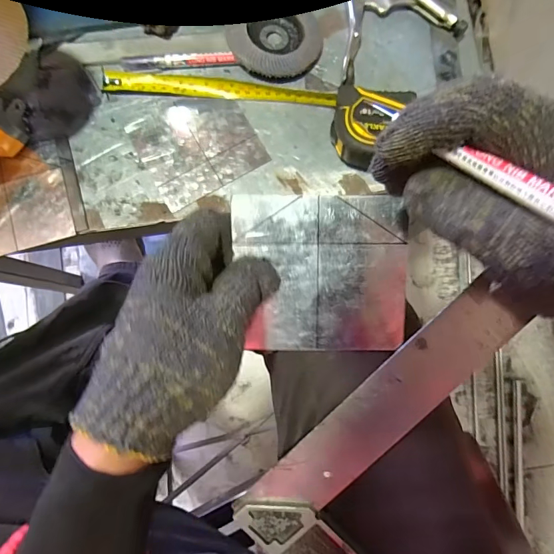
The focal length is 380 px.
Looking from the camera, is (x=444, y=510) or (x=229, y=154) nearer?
(x=444, y=510)

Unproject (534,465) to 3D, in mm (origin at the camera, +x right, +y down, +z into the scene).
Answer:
(568, 415, 848)

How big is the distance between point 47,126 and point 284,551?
1.401 feet

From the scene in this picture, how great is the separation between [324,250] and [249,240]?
0.05m

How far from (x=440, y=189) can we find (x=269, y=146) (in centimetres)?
23.2

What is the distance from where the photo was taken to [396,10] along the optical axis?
0.39 meters

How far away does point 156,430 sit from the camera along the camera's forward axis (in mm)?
183

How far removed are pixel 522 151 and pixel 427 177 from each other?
38 millimetres

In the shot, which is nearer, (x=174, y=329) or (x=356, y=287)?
(x=174, y=329)

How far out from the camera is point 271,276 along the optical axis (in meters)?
0.23

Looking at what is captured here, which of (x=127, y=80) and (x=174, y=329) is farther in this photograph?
(x=127, y=80)

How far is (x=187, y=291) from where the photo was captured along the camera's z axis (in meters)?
0.20

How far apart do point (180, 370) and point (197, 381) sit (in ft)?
0.03

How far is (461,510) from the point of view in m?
0.26

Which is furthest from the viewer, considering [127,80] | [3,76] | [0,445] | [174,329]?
[127,80]

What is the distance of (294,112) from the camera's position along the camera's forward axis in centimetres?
38.3

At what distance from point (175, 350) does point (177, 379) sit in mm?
14

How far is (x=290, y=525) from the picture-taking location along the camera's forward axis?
0.27 meters

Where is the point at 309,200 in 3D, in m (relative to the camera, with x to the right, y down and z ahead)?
(0.020, -0.047, 0.237)

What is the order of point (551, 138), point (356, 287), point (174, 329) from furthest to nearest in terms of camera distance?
point (356, 287) → point (174, 329) → point (551, 138)

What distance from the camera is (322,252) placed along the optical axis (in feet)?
0.80

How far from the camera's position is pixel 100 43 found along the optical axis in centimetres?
38.8

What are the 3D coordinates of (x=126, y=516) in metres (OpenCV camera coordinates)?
(-0.075, 0.119, 0.191)
